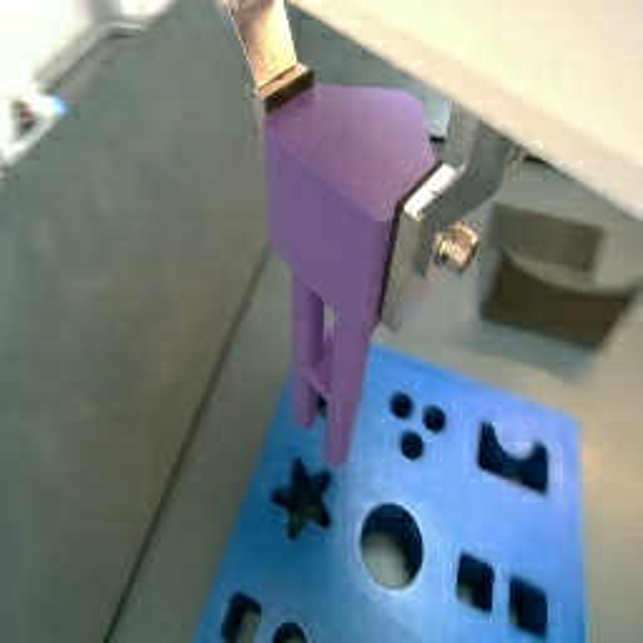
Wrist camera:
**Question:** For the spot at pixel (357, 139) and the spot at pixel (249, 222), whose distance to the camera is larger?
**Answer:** the spot at pixel (249, 222)

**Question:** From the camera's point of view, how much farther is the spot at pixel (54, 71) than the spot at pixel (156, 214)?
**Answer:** 26.7 centimeters

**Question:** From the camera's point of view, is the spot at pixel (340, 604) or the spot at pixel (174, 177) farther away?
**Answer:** the spot at pixel (174, 177)

